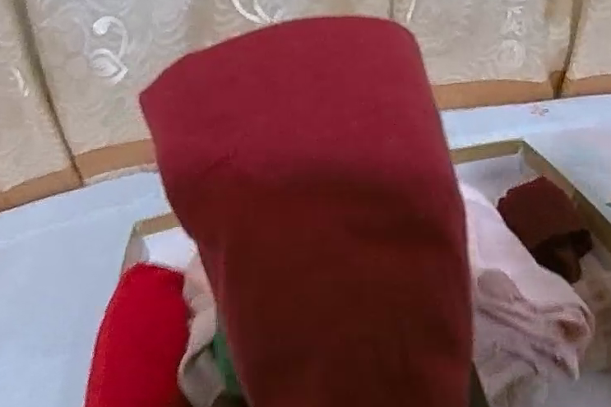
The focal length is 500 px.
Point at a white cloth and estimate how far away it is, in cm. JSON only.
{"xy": [531, 324], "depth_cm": 19.8}
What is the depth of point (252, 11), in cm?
37.4
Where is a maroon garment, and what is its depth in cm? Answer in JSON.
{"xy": [303, 160], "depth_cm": 8.3}
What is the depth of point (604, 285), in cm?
23.6
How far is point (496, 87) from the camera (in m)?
0.48
